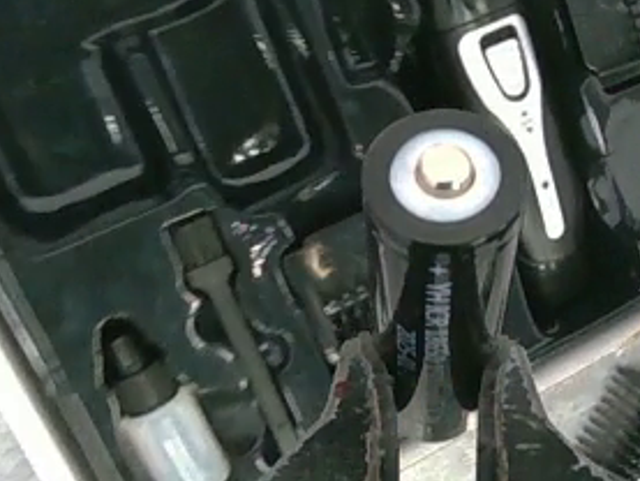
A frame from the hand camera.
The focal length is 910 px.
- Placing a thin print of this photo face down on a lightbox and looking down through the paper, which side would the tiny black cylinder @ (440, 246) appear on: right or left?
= left
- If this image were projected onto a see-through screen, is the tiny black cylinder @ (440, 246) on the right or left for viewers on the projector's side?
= right
